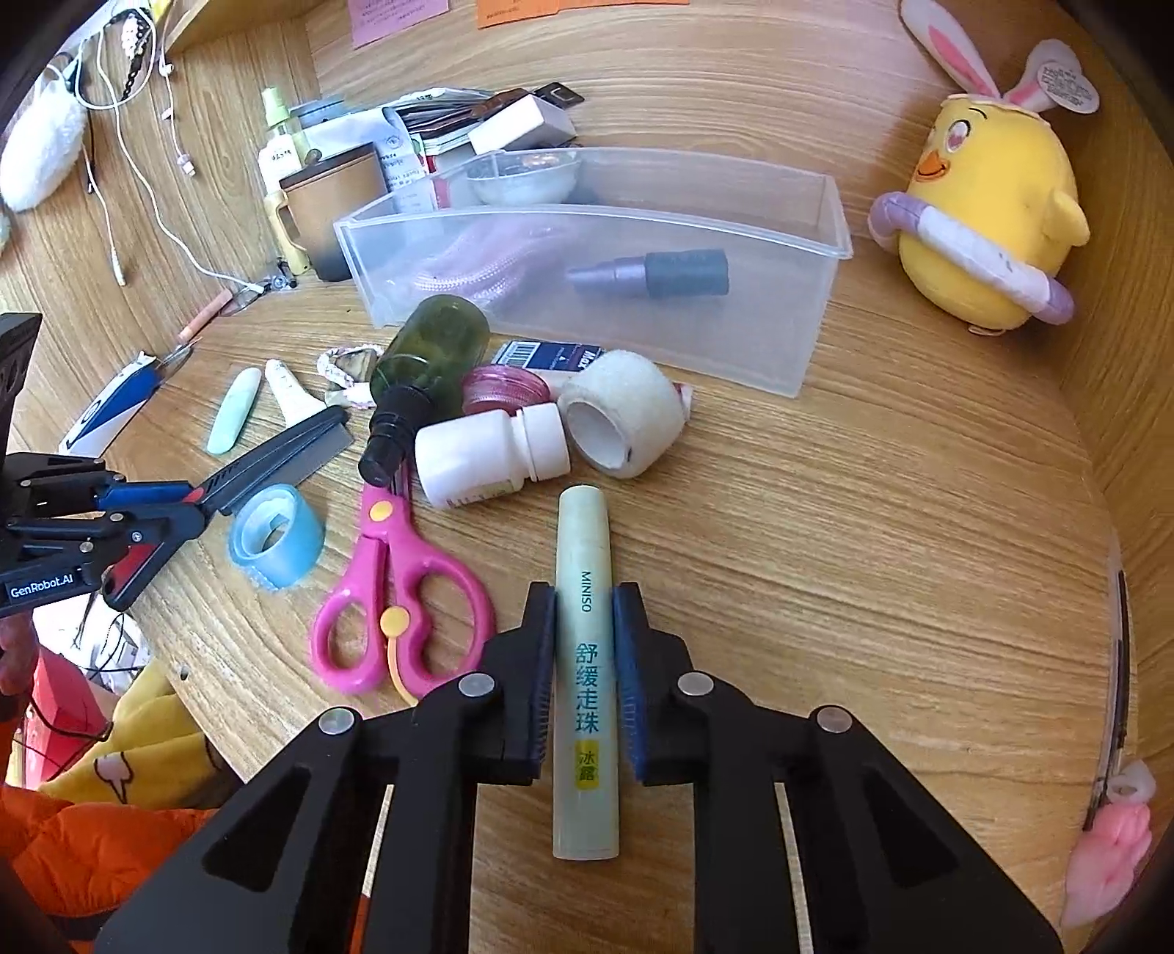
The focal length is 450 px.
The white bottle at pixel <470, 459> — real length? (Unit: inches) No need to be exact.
about 2 inches
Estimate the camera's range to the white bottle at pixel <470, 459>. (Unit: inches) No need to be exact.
about 6 inches
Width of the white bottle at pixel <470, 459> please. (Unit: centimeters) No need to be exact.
about 3 centimeters
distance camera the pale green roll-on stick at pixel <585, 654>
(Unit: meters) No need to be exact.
about 0.10 meters
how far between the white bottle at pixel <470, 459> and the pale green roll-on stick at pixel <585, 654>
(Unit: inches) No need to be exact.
about 3 inches
